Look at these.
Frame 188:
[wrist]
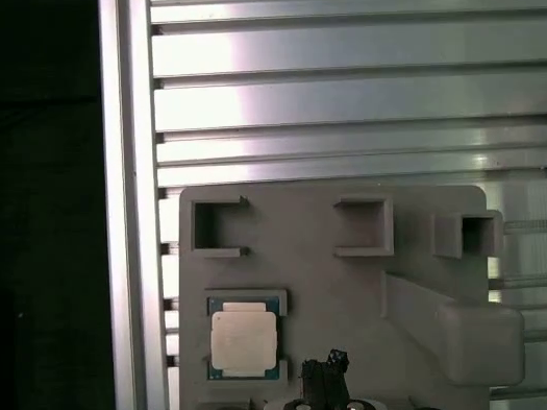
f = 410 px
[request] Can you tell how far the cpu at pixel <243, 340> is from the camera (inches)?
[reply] It's 10.7 inches away.
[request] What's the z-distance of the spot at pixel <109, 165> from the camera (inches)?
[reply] Somewhere near 11.9 inches.
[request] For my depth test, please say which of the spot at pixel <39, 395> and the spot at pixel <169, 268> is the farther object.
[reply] I think the spot at pixel <39, 395>.
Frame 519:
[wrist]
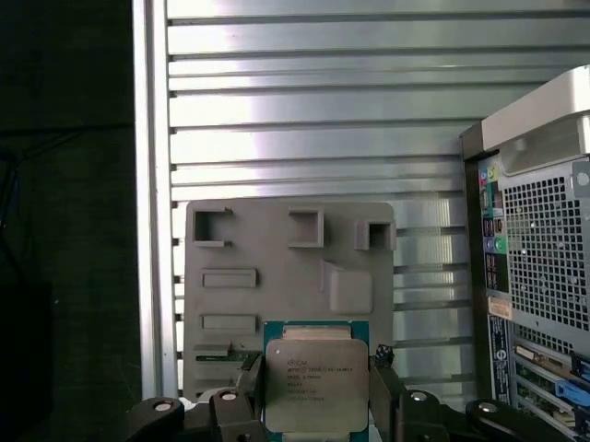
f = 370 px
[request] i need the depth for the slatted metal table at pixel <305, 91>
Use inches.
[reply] 15.5 inches, roughly.
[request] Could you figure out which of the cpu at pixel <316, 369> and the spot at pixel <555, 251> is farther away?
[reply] My answer is the spot at pixel <555, 251>.
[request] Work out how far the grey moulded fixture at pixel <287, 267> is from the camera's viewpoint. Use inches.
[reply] 15.0 inches, roughly.
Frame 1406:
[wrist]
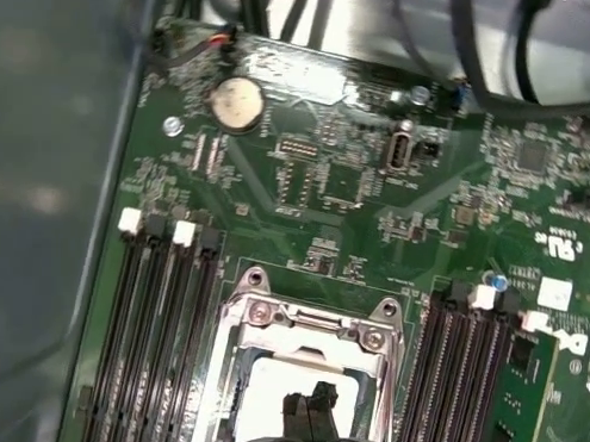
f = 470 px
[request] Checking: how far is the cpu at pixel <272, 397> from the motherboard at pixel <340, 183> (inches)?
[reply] Around 3.5 inches.
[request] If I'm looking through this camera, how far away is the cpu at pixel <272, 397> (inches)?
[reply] Its depth is about 7.2 inches.
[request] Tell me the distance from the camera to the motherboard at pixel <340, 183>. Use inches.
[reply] 7.7 inches or so.
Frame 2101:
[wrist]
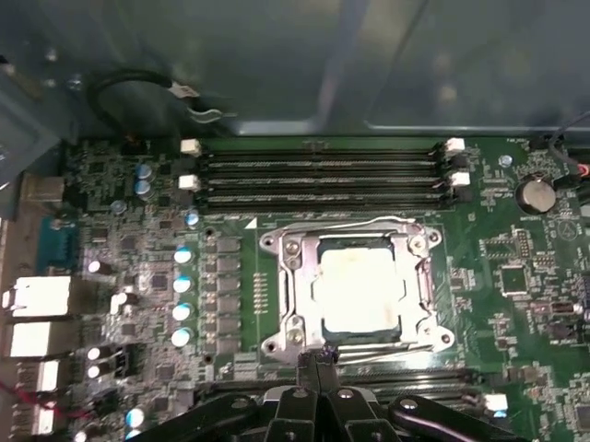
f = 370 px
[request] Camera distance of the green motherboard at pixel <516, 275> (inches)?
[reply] Maybe 8.3 inches.
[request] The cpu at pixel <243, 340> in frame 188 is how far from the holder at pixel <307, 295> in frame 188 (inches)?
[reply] Approximately 2.1 inches.
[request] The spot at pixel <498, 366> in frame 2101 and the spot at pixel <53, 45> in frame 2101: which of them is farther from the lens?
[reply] That would be the spot at pixel <498, 366> in frame 2101.
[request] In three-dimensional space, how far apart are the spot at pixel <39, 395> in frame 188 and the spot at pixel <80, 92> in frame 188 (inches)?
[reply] It's about 32.9 inches.
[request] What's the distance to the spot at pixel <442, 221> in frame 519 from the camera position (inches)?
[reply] The depth is 15.5 inches.
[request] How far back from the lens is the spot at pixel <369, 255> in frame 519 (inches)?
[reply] The camera is 15.2 inches from the spot at pixel <369, 255> in frame 519.
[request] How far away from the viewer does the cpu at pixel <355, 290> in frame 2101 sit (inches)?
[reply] Its depth is about 7.6 inches.
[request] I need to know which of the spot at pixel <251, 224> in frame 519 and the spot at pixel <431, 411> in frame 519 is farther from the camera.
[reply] That would be the spot at pixel <251, 224> in frame 519.
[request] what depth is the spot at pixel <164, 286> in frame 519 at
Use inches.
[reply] Roughly 15.2 inches from the viewpoint.
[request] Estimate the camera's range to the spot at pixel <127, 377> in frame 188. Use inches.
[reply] Its depth is about 11.6 inches.
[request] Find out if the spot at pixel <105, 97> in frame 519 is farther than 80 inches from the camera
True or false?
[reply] false
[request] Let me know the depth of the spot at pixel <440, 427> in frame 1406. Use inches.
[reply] It's about 7.6 inches away.
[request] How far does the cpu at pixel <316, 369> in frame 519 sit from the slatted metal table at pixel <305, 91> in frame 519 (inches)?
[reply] 12.6 inches
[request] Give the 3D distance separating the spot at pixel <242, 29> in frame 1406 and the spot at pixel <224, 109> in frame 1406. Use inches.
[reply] About 1.8 inches, straight-line.
